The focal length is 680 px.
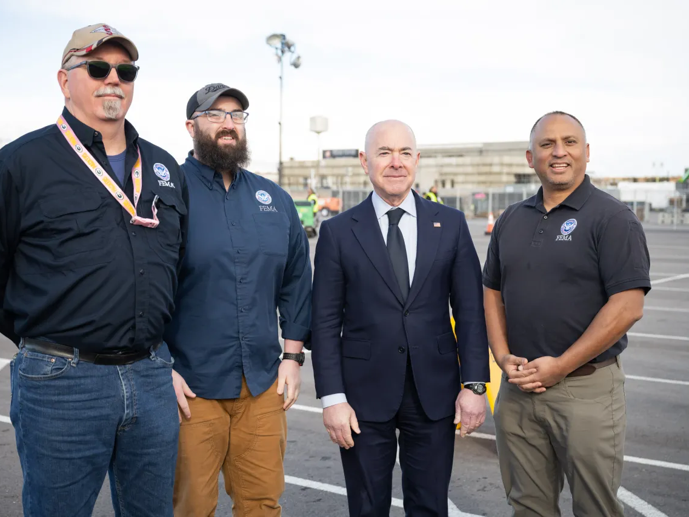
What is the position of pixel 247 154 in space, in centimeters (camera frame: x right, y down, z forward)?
(-49, -52, 343)

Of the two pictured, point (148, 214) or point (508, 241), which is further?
point (508, 241)

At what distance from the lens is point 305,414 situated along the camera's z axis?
237 inches

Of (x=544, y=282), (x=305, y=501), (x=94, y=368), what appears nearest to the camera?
(x=94, y=368)

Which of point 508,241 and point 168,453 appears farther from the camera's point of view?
point 508,241

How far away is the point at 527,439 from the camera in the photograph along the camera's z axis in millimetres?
3243

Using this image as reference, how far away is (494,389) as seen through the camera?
5.16 metres

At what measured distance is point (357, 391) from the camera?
3141 mm

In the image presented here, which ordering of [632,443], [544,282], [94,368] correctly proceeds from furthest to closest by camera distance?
1. [632,443]
2. [544,282]
3. [94,368]

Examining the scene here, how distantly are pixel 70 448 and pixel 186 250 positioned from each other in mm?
1009

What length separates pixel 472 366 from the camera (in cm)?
309

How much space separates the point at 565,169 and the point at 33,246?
230cm

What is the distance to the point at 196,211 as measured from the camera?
3176mm

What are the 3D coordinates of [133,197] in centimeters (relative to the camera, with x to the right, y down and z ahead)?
(-82, -24, 261)

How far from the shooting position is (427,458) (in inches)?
122

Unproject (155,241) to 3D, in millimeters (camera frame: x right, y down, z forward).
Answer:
(-733, -66, 2627)

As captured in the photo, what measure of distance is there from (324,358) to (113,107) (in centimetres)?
141

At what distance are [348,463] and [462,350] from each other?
29.8 inches

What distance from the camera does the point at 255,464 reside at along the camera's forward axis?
328 cm

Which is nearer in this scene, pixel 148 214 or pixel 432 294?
pixel 148 214

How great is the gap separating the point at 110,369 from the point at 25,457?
44 cm

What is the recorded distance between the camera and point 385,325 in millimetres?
3110

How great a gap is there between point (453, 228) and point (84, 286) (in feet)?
5.46
